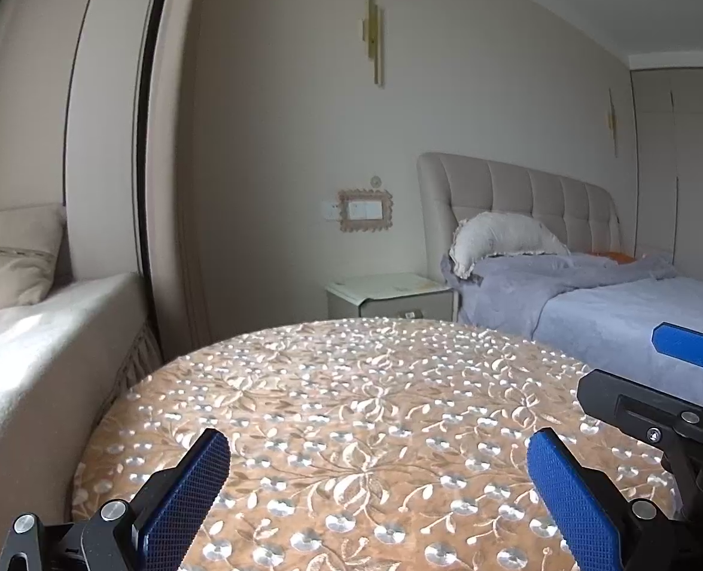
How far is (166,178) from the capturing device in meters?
0.91

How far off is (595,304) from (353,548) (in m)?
1.15

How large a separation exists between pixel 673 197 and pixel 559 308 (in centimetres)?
266.8

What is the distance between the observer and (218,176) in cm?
141.4

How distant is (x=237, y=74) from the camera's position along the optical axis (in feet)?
4.42

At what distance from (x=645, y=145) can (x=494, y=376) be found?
3578 mm

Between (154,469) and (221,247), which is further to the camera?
(221,247)

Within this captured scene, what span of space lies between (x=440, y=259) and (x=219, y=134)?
113.2 centimetres

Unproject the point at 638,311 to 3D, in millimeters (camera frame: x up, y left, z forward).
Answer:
(-52, -956, 960)

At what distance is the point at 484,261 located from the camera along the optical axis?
1.51m

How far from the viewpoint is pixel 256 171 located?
147.6cm

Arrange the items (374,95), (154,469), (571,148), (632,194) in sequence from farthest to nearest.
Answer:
(632,194), (571,148), (374,95), (154,469)

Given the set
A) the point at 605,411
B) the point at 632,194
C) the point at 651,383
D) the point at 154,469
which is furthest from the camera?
the point at 632,194

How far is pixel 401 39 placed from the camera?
1.58 meters

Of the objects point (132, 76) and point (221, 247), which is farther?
point (221, 247)

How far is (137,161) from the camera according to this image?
938mm

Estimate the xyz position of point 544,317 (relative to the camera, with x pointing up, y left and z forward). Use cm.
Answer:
(-9.6, -65.3, 113.1)

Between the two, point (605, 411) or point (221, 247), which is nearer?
point (605, 411)

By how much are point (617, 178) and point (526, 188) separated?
4.569 feet

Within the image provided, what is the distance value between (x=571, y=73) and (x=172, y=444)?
10.134 ft

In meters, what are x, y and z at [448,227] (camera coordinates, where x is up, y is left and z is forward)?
(0.279, -0.449, 1.679)

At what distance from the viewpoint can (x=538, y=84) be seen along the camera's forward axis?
195.8 cm

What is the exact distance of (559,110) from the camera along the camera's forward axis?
206.6 cm
